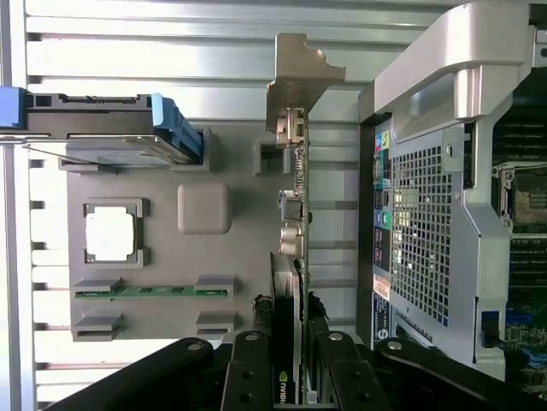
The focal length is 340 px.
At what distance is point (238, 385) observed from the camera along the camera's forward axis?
0.08 meters

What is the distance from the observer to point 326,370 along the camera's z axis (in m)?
0.09

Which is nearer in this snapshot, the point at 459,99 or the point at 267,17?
the point at 459,99

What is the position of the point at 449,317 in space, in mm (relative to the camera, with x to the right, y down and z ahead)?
(105, 64, 198)

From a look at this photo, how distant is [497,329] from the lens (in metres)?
0.17

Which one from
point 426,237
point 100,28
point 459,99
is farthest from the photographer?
point 100,28

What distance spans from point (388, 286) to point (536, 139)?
21.0 cm

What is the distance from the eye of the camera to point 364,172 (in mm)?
320

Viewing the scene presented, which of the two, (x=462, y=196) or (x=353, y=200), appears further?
(x=353, y=200)

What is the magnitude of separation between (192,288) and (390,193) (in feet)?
0.65

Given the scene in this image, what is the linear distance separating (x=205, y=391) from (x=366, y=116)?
26.7cm

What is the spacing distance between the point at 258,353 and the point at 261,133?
0.26 m

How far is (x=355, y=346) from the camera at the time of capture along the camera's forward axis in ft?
0.34

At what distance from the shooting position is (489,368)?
0.18 meters

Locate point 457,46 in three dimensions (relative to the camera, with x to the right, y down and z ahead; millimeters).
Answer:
(96, -85, 173)

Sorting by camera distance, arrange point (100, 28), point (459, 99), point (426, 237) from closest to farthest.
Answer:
1. point (459, 99)
2. point (426, 237)
3. point (100, 28)

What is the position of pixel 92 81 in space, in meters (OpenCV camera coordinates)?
(-0.175, -0.124, 0.325)

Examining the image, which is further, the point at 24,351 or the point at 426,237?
the point at 24,351

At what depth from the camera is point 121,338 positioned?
0.33 meters

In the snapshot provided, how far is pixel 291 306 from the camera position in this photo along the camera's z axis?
0.14 m

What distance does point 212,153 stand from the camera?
30.3 centimetres

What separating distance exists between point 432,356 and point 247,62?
12.09 inches

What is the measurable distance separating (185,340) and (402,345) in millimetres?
66
